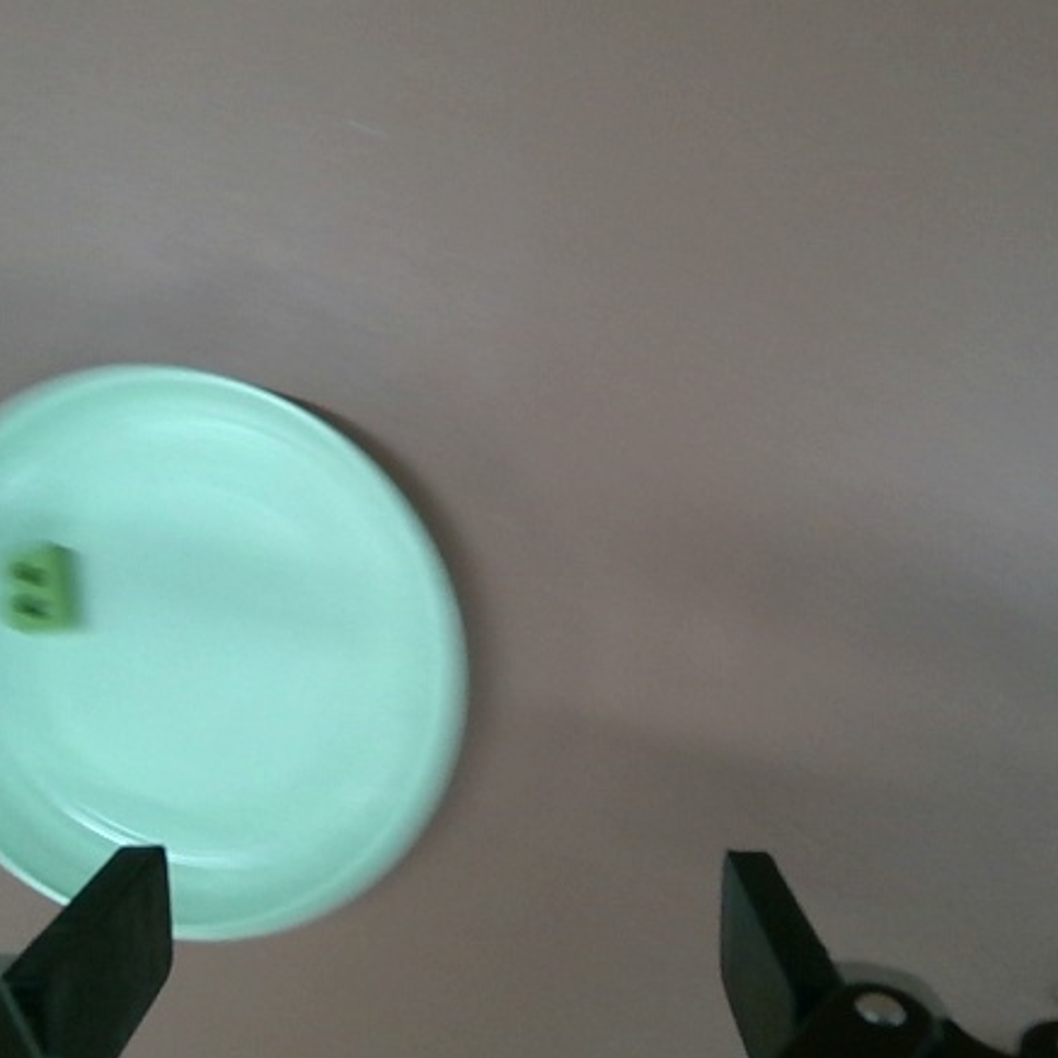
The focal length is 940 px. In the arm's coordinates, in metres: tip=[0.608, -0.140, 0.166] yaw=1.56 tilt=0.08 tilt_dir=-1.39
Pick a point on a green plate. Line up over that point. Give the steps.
Green plate: pixel (170, 611)
Spot straight below the gripper: (513, 672)
Gap right in the image: about -0.124 m
Gap up in the image: about 0.023 m
Image right, in the arm's axes = (cos(yaw), sin(yaw)) = (cos(1.56), sin(1.56)) = (0.011, 1.000)
Image up, in the arm's axes = (-sin(yaw), cos(yaw)) = (-1.000, 0.011)
Move = gap right * image right + gap up * image up = -0.124 * (0.011, 1.000) + 0.023 * (-1.000, 0.011) = (-0.024, -0.124) m
New position = tip + move = (0.608, -0.140) + (-0.024, -0.124) = (0.584, -0.264) m
Length of the move = sqrt((-0.024)^2 + (-0.124)^2) = 0.126 m
Lined up before moving (within 0.02 m)? 0.126 >= 0.02, so no
